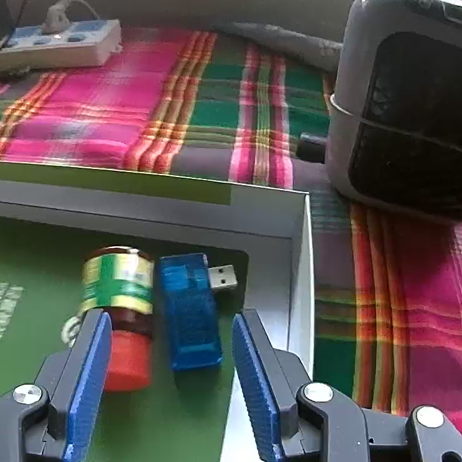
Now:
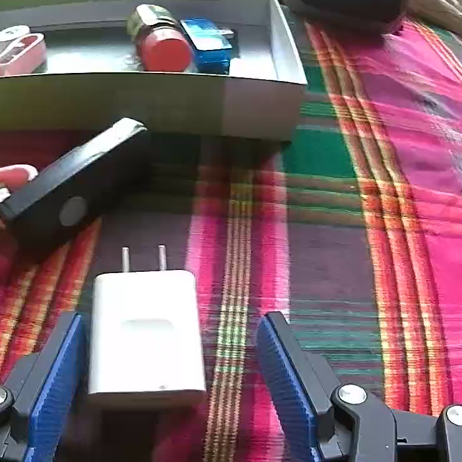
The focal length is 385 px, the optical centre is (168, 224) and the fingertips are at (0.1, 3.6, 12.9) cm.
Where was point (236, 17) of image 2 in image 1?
[250, 227]
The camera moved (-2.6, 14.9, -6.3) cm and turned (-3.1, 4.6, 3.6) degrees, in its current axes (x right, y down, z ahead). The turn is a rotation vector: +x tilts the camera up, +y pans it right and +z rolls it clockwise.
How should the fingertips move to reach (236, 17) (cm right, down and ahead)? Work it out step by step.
In image 1: (250, 227)
Lens distortion: too large to triangulate
Estimated depth ≈ 26.5 cm
Right of the camera ≈ 5.3 cm
Down from the camera ≈ -16.1 cm
Offset = (right, down, depth) - fingertips = (5.3, -16.1, 26.5) - (0.1, 3.6, 12.9) = (5.2, -19.7, 13.6) cm
Between the fingers? no
